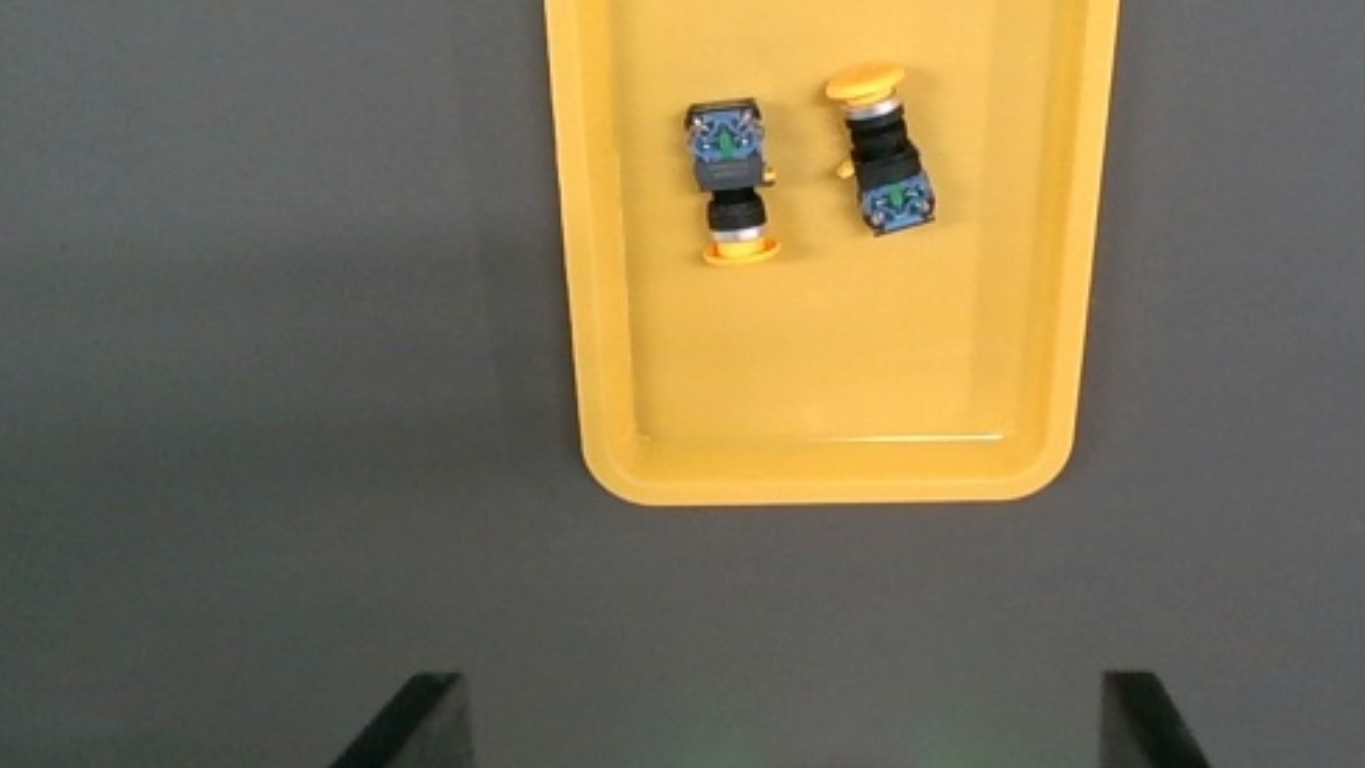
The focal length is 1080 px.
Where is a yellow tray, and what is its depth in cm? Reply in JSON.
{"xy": [900, 367], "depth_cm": 59.9}
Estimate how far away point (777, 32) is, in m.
0.527
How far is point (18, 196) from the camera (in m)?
0.542
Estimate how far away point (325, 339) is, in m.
0.578
